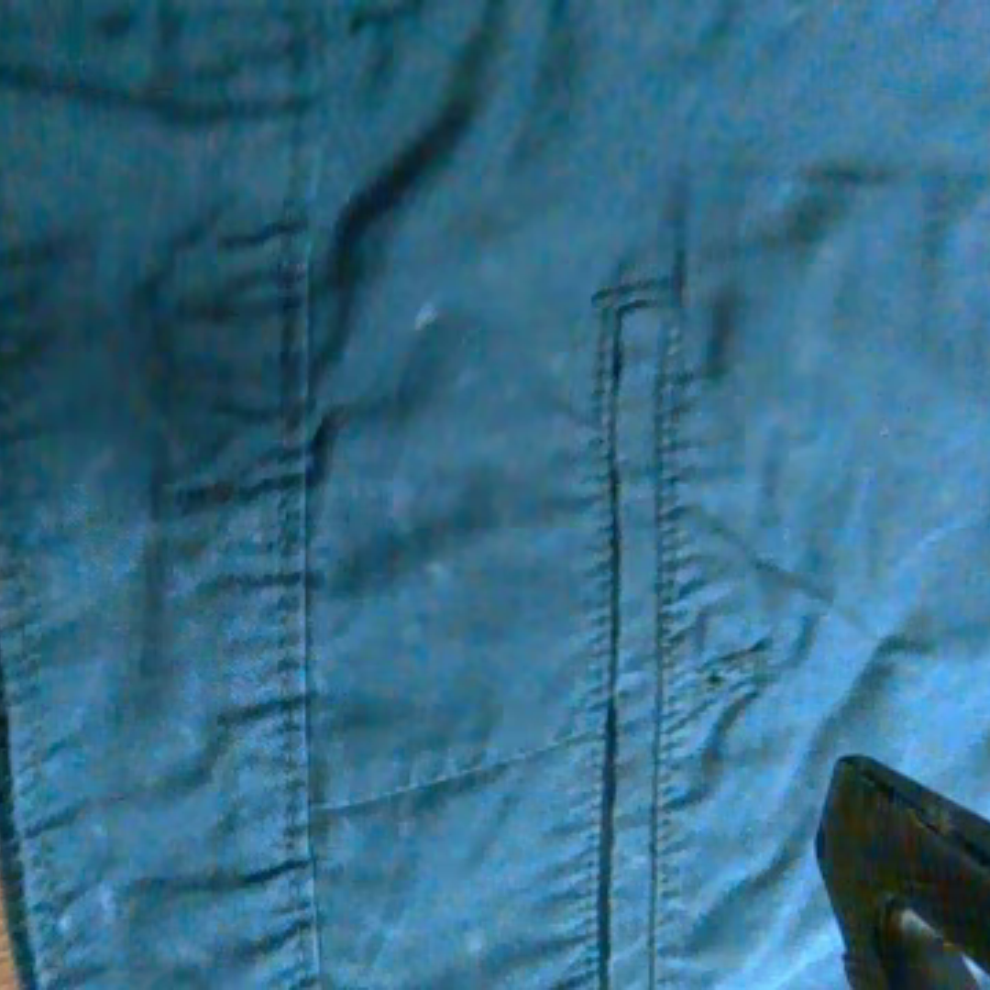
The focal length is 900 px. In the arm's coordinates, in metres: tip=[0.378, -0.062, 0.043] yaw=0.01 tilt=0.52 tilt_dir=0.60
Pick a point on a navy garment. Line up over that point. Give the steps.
Navy garment: pixel (598, 383)
Spot straight below the gripper: (237, 645)
Offset right in the picture ≈ 0.071 m
Offset up in the picture ≈ 0.041 m
Picture right, in the arm's axes = (cos(yaw), sin(yaw)) = (cos(0.01), sin(0.01)) = (1.000, 0.010)
Picture up, in the arm's axes = (-sin(yaw), cos(yaw)) = (-0.010, 1.000)
Move = offset right × picture right + offset up × picture up = 0.071 × (1.000, 0.010) + 0.041 × (-0.010, 1.000) = (0.071, 0.042) m
New position = tip + move = (0.378, -0.062) + (0.071, 0.042) = (0.449, -0.020) m
Length of the move = √(0.071² + 0.042²) = 0.082 m
Lined up before moving (within 0.02 m)? 0.082 ≥ 0.02, so no
